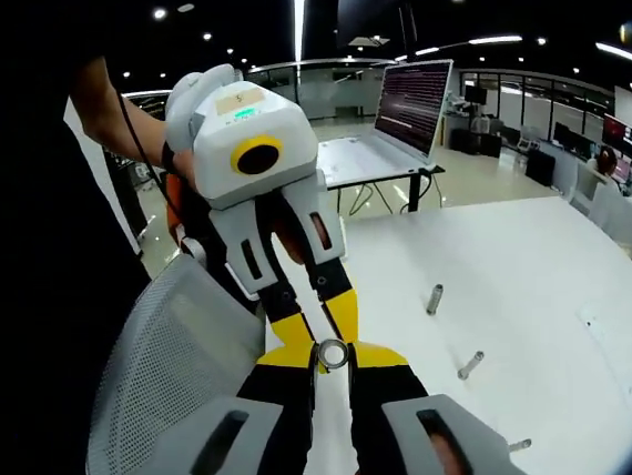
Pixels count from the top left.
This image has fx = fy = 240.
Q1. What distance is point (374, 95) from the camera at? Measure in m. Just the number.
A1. 4.936

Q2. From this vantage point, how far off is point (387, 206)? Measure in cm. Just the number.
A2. 222.6

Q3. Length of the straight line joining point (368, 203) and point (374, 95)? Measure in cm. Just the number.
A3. 416.5

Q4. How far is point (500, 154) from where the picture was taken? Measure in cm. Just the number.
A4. 370.3

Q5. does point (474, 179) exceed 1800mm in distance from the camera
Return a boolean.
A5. true

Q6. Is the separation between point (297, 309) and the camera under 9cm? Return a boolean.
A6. false

